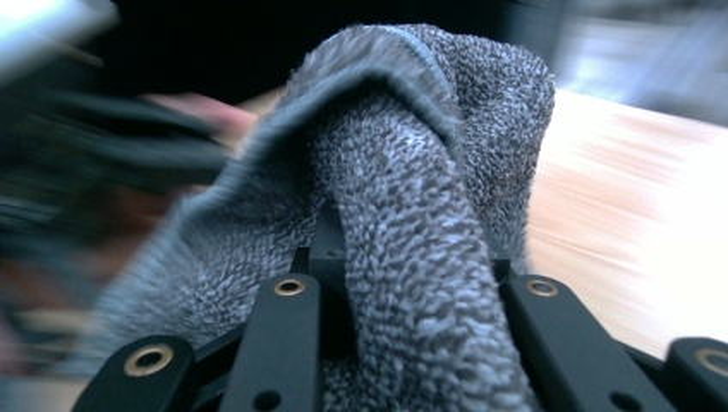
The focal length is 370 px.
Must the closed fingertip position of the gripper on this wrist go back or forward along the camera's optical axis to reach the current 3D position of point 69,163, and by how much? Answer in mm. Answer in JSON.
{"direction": "forward", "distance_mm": 21}

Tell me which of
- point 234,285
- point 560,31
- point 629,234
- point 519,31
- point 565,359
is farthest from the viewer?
point 560,31

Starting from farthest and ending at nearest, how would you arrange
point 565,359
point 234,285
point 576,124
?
point 576,124, point 234,285, point 565,359

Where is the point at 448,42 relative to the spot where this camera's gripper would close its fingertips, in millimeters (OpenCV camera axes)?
(18, -58, 4)

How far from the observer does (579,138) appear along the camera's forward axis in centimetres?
39.8

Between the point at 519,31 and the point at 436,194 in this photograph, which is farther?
the point at 519,31

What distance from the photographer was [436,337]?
60 millimetres

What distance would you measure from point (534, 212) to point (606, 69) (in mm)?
2125

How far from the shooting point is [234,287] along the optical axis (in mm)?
113

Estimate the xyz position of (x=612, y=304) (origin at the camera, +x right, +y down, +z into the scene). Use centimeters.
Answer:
(16.5, 6.6, 24.5)

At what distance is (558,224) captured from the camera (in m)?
0.306

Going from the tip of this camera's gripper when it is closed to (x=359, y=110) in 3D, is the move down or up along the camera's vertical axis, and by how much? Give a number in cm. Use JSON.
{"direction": "up", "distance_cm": 3.0}

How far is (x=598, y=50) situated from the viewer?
2.156 metres

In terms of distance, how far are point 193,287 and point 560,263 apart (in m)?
0.254

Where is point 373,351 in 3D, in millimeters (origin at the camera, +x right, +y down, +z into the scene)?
(2, 27, 69)

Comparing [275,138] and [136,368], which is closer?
[136,368]

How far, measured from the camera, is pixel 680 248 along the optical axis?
0.275 metres

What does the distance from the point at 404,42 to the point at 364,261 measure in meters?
0.058

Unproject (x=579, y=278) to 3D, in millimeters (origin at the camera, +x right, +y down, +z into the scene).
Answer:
(154, 52, 263)

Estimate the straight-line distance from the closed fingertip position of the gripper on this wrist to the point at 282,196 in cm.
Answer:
3.6

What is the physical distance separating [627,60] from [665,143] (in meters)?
2.100

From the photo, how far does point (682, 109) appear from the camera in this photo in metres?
1.516

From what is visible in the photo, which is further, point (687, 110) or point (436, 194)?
point (687, 110)

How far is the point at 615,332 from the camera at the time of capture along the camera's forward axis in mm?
231

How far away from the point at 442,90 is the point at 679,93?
2.105 m

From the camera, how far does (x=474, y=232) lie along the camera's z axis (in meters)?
0.072
